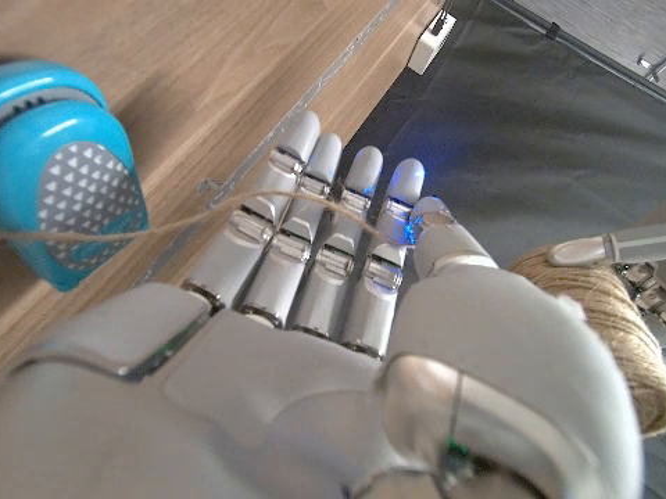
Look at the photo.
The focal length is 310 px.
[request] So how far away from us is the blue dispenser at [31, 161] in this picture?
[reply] Approx. 96 millimeters
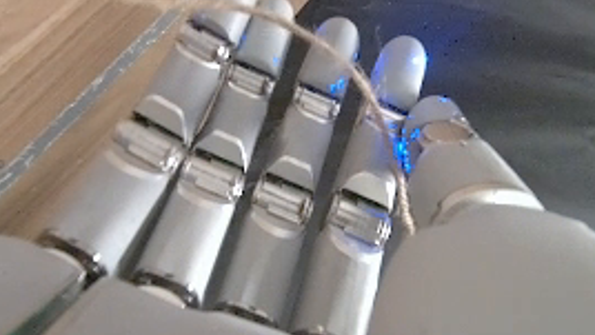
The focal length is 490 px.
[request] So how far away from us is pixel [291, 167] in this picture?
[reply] Approx. 124 millimeters
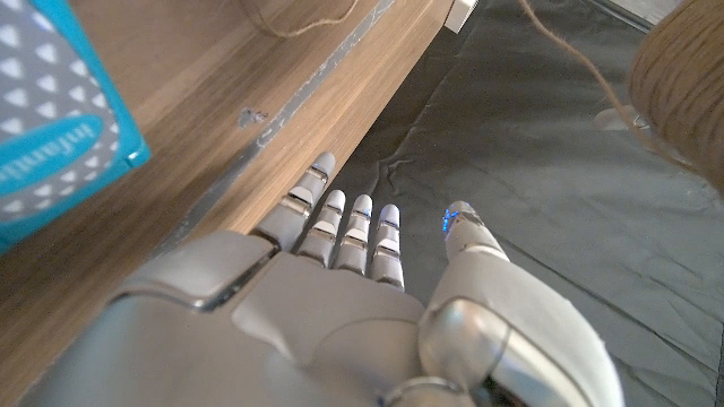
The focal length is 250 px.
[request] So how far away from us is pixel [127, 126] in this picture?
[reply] Approx. 78 millimeters
